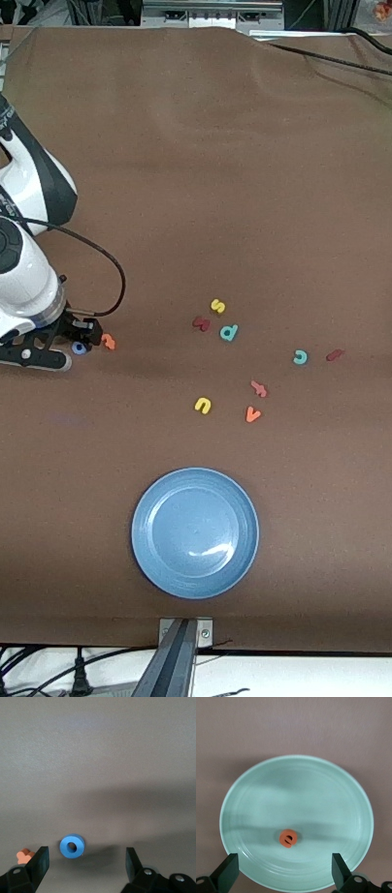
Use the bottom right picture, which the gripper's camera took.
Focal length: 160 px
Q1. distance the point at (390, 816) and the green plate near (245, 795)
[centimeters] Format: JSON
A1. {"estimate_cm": 20.3}

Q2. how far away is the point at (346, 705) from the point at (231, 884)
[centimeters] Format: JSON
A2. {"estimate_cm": 22.0}

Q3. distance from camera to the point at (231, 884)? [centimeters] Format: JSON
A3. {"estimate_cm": 13.4}

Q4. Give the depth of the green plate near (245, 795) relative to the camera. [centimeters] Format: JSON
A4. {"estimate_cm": 20.6}

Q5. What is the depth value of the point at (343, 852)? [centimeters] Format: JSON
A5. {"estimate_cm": 22.7}

